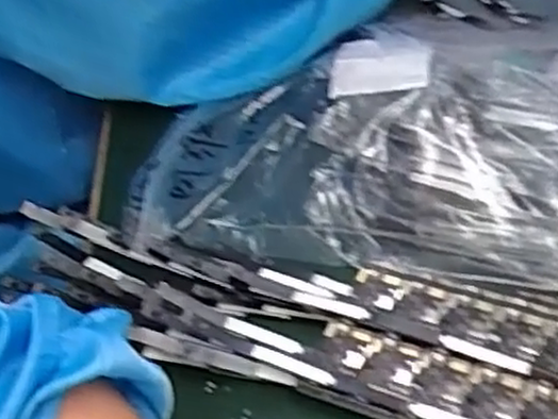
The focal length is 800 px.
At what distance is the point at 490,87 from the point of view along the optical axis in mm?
399

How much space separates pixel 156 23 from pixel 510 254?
239 millimetres

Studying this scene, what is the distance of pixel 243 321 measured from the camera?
0.369 metres

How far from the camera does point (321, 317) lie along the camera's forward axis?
1.202 ft

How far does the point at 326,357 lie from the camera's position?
346 millimetres

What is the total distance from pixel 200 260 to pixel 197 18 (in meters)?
0.152

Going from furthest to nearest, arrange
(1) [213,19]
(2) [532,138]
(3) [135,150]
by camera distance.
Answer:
(3) [135,150] > (1) [213,19] > (2) [532,138]

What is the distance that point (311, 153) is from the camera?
40.0 centimetres

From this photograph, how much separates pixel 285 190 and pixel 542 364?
0.489ft

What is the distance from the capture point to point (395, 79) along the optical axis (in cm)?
39.9

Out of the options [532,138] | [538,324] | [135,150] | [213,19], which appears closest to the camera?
[538,324]

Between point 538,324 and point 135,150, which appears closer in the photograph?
point 538,324

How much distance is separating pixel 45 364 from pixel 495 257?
205mm

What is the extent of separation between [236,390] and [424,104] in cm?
16.2

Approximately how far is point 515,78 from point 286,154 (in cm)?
12.2

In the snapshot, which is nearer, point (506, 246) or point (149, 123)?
point (506, 246)

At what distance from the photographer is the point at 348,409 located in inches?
12.96

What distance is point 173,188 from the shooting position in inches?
16.61

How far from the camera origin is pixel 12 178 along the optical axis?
58.4 centimetres

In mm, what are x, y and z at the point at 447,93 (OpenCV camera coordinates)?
(83, -58, 395)

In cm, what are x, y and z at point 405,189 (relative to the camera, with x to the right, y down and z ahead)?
(6.1, -0.9, 38.3)

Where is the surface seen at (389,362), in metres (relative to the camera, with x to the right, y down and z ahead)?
(0.047, 0.066, 0.342)

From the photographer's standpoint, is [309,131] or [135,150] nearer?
[309,131]
